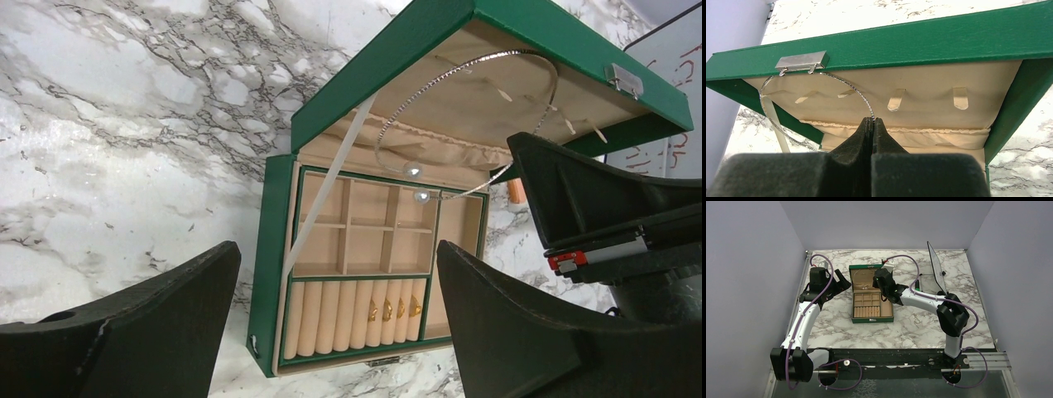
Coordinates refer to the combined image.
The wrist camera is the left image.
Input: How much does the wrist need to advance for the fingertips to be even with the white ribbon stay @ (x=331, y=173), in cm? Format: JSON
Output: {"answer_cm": 7.2}
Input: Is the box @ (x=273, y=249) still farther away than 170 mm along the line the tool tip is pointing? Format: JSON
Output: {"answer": false}
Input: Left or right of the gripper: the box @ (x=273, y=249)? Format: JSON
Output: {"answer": "left"}
